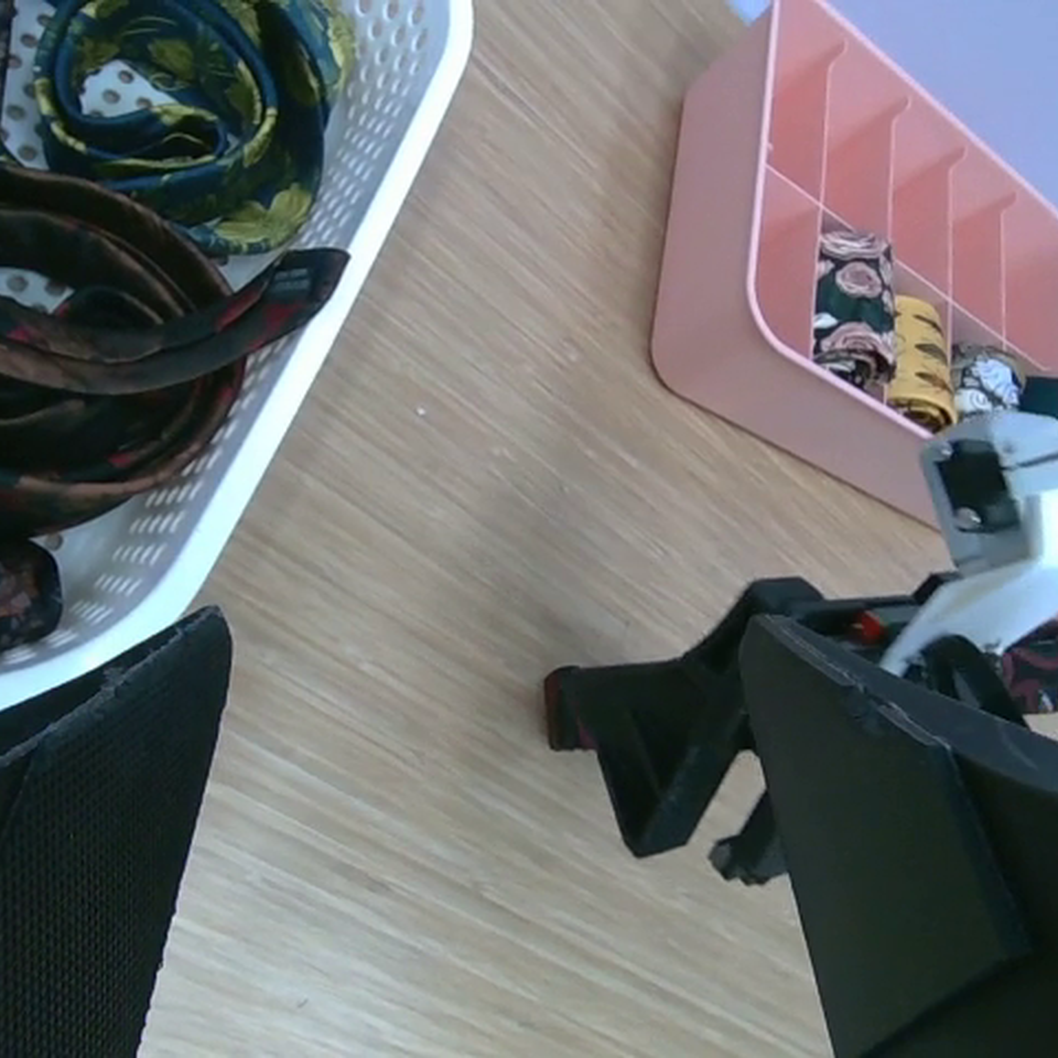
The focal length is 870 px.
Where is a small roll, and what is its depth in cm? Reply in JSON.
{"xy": [854, 307], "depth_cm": 44.4}
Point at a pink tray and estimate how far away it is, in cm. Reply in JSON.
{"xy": [810, 137], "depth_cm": 52.0}
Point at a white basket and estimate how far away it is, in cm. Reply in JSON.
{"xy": [135, 567], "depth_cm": 25.2}
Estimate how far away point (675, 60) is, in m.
0.531
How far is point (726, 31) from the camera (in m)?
0.566
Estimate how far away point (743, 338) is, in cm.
40.6
